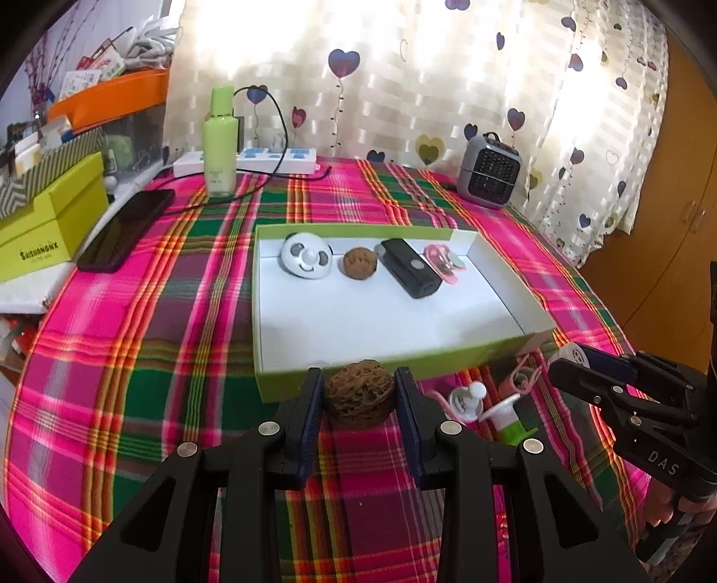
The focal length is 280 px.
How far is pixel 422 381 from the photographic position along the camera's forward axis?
0.185m

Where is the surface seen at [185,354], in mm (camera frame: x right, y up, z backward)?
(-120, -34, -164)

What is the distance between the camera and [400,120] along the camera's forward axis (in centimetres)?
50.4

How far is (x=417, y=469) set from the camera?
0.223ft

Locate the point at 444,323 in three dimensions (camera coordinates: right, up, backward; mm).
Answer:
(74, -16, -229)

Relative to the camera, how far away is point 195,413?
0.138 m

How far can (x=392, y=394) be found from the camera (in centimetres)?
10.7

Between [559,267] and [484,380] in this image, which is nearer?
[484,380]

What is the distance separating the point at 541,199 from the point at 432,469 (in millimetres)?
871

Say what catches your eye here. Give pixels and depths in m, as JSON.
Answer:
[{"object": "phone", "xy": [127, 226], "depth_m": 0.231}, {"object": "green-and-white box", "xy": [433, 363], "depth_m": 0.166}, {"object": "small heater", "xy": [491, 173], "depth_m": 0.421}, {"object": "pink clip", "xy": [443, 259], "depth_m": 0.267}, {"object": "green bottle", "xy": [220, 138], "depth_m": 0.267}, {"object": "power strip", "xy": [269, 158], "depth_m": 0.385}]

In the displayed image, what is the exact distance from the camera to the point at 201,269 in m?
0.223

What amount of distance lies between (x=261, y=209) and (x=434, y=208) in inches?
10.01

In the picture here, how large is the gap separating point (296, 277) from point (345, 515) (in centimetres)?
18.5

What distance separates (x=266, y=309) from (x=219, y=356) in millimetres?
52

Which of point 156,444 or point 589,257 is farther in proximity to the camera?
point 589,257

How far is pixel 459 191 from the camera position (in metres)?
0.468

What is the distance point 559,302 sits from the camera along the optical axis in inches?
11.49

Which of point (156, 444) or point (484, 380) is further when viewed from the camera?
point (484, 380)
